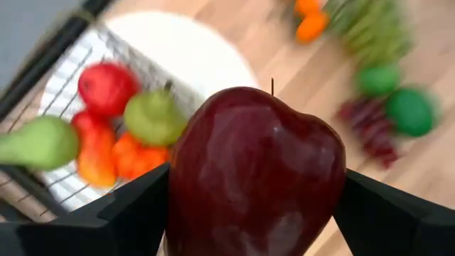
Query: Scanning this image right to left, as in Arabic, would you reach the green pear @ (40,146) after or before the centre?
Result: after
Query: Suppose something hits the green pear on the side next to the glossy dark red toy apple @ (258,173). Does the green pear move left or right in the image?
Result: left
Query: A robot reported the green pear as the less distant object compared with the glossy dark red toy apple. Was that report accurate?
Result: no
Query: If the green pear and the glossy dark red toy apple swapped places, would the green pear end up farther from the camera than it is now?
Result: no
